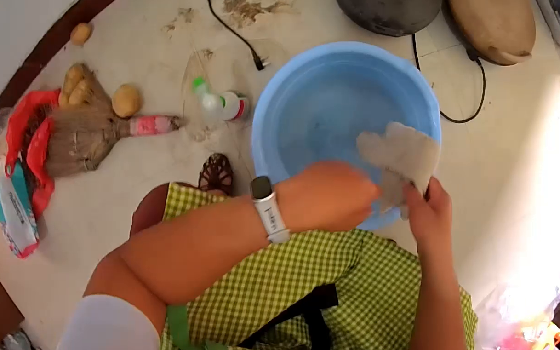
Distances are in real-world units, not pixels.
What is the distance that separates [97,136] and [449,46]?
3.419 feet

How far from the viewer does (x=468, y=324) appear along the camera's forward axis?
0.317m

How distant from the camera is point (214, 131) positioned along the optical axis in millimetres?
726

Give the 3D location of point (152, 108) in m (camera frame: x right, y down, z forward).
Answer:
(-0.363, -0.186, 0.731)

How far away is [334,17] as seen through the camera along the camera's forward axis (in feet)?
2.112

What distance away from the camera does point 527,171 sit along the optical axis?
2.074 ft

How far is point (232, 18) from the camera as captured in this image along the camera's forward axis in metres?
0.663

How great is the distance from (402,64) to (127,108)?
0.685 meters

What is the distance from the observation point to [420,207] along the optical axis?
309 millimetres

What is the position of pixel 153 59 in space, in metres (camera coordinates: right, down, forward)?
(-0.368, -0.326, 0.708)

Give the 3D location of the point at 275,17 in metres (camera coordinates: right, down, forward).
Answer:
(-0.021, -0.409, 0.656)

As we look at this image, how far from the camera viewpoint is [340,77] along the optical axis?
600mm

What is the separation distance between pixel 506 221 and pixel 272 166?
765mm

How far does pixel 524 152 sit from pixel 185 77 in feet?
3.347

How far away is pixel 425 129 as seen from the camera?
0.537 metres

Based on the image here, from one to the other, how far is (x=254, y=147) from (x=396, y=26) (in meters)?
0.484

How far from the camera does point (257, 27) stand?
0.663 m

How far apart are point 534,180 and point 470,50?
0.473 meters

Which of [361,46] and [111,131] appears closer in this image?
[361,46]
